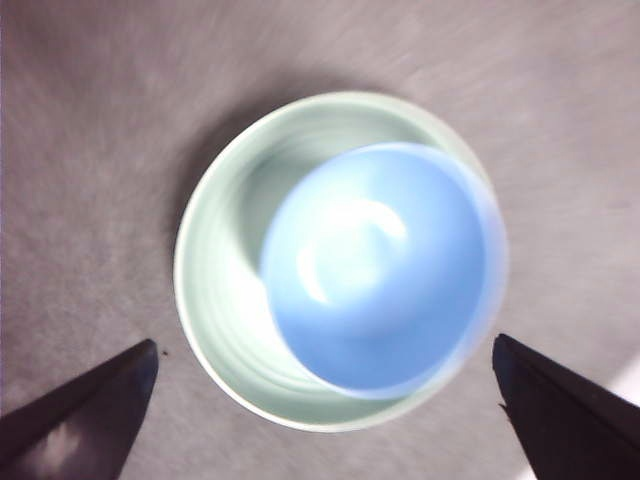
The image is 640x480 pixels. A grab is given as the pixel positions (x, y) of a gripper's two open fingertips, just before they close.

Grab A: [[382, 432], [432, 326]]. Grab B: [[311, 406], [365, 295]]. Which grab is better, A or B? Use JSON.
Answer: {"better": "B", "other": "finger_hits_object"}

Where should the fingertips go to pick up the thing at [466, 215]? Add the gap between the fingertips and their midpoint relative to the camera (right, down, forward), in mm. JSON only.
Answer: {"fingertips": [[384, 256], [488, 210]], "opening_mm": 78, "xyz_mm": [70, -5, 287]}

